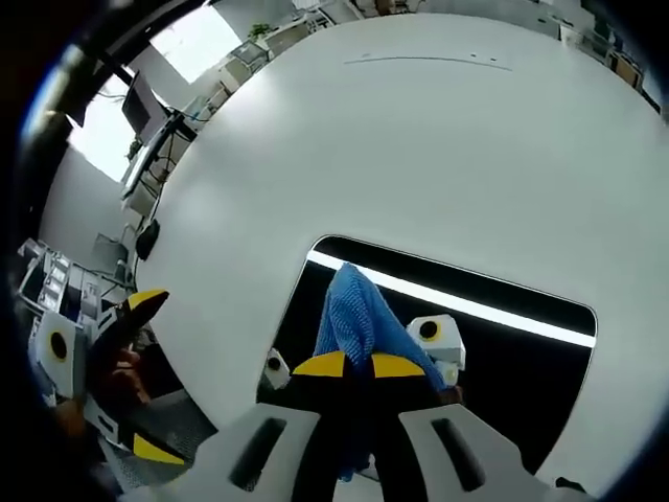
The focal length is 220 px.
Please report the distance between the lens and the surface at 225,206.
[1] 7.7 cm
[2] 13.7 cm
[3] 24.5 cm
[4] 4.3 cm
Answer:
[3] 24.5 cm
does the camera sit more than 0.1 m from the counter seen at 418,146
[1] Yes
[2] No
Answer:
[1] Yes
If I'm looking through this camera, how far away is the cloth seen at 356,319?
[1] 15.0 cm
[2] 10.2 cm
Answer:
[2] 10.2 cm
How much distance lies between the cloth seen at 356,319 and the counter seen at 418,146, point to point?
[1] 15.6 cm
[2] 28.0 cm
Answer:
[1] 15.6 cm
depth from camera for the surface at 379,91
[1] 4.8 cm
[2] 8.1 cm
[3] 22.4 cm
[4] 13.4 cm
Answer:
[3] 22.4 cm
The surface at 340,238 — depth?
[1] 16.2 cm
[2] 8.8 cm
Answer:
[1] 16.2 cm
